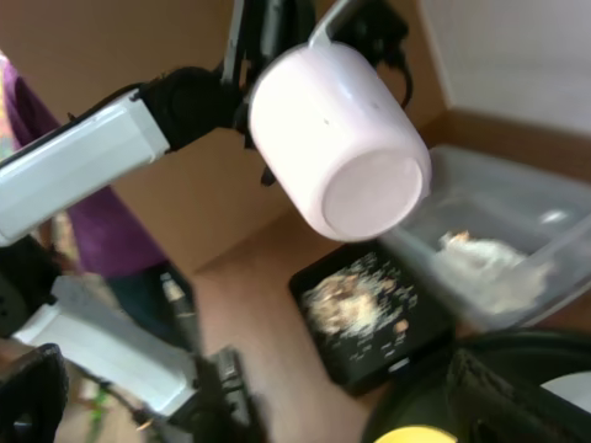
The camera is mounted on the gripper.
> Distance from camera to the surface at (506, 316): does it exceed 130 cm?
nope
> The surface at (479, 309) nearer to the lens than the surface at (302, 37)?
nope
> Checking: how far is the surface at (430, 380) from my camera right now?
about 52.2 cm
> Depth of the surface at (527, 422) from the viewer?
about 7.2 cm
